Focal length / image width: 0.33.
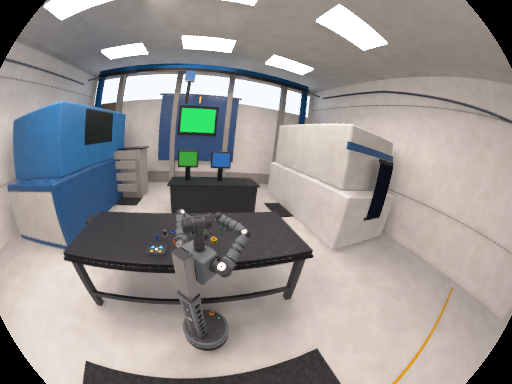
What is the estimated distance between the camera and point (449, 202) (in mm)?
2016

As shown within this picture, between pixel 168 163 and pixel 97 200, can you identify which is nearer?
pixel 97 200

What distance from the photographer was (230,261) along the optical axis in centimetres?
94.1

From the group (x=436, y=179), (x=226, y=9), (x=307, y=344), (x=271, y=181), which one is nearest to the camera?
(x=307, y=344)

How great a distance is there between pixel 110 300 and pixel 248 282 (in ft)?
6.291

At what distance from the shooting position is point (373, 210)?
3066 millimetres

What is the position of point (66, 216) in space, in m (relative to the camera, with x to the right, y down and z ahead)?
(-3.182, 0.411, 1.571)

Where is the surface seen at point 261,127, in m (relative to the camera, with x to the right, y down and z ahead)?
(0.225, -2.635, 6.662)

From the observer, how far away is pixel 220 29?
2.642 meters

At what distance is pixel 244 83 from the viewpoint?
229.60 inches

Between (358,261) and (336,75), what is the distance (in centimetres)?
554.3

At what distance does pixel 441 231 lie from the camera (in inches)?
85.02

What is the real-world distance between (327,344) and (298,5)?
16.241 feet

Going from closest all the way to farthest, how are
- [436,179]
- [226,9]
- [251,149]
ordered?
[226,9], [436,179], [251,149]

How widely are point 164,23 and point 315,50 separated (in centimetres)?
374.1

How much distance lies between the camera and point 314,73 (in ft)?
15.340

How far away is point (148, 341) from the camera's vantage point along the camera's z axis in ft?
3.288

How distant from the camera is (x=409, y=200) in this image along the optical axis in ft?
10.228

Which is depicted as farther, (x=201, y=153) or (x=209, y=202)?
(x=201, y=153)

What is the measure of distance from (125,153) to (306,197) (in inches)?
190.20

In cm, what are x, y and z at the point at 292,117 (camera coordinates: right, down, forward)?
(159.9, -326.3, 690.8)

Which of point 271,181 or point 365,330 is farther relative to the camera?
point 271,181

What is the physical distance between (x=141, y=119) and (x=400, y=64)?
8.392m
